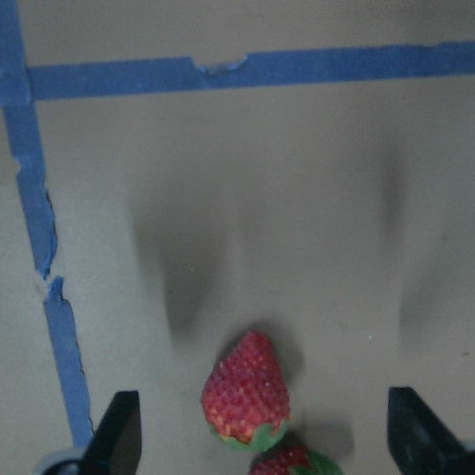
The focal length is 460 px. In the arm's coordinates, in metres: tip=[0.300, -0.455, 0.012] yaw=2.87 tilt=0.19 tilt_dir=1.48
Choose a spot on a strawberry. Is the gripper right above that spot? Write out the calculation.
Strawberry: at (243, 396)
Where the gripper would land: (262, 404)
Offset right in the picture ≈ -0.006 m
Offset up in the picture ≈ 0.007 m
Picture right, in the arm's axes = (cos(yaw), sin(yaw)) = (cos(2.87), sin(2.87)) = (-0.963, 0.268)
Picture up, in the arm's axes = (-sin(yaw), cos(yaw)) = (-0.268, -0.963)
Move = offset right × picture right + offset up × picture up = -0.006 × (-0.963, 0.268) + 0.007 × (-0.268, -0.963) = (0.004, -0.008) m
New position = tip + move = (0.300, -0.455) + (0.004, -0.008) = (0.304, -0.463) m
Distance to move = √(0.004² + (-0.008)²) = 0.009 m
Lined up (within 0.02 m)? 0.009 < 0.02, so yes
